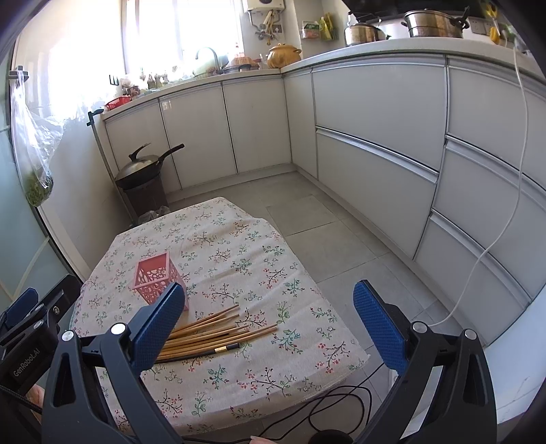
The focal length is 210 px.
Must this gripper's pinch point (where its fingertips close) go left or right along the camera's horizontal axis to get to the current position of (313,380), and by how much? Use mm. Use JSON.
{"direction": "right", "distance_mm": 63}

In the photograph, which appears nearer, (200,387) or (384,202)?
(200,387)

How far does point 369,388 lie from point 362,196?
28.59 inches

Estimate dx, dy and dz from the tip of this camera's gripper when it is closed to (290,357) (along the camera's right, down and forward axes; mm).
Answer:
(32, 170, 154)

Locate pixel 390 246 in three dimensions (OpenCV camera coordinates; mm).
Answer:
(507, 87, 773)

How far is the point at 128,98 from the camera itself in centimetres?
104.7

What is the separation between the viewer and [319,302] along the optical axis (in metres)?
0.365

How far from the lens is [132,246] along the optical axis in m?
0.567

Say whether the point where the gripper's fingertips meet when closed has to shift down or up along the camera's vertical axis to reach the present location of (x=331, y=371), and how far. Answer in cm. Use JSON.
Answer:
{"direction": "down", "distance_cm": 18.2}

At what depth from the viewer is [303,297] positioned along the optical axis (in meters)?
0.376

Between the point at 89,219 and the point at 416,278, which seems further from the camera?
the point at 89,219

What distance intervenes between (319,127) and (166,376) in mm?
1140

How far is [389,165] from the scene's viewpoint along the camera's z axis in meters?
0.616

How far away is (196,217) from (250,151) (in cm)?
87.9

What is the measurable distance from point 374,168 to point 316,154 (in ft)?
1.549

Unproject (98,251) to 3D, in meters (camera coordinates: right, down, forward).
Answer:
(-0.825, 0.125, 0.758)

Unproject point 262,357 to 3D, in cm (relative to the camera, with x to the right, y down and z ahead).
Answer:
(-1.0, 21.0, 28.9)

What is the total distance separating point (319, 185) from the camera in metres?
1.284

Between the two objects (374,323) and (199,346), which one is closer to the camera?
(374,323)

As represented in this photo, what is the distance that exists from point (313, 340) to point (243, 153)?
4.252 ft

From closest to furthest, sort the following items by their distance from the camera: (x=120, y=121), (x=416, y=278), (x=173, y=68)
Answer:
(x=416, y=278) < (x=120, y=121) < (x=173, y=68)

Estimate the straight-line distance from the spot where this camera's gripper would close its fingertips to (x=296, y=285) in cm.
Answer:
28.8

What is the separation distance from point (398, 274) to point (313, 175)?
77.3 cm

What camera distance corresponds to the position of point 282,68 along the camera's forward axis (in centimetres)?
106.9

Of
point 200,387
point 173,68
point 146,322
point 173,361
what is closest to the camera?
point 146,322

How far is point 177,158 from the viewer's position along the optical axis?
124.8 centimetres

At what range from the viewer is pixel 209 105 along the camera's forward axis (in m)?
1.123
